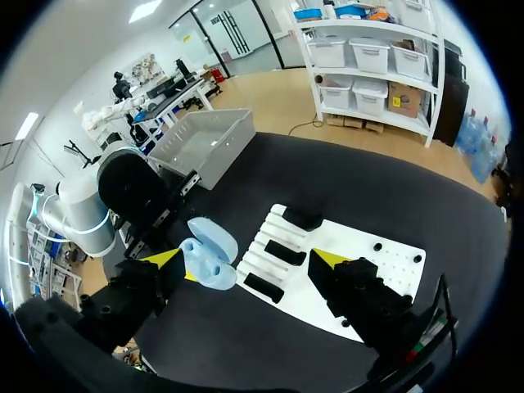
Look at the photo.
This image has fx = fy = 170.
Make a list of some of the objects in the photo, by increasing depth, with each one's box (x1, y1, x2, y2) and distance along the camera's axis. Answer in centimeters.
1. white plastic board: [237, 205, 426, 342], 28.0 cm
2. gray plastic crate: [148, 109, 255, 190], 55.9 cm
3. white storage bin: [352, 79, 388, 117], 96.6 cm
4. cardboard box: [365, 120, 384, 133], 117.5 cm
5. white storage bin: [319, 85, 351, 109], 124.6 cm
6. cardboard box: [344, 117, 364, 129], 133.1 cm
7. cardboard box: [327, 115, 344, 127], 145.0 cm

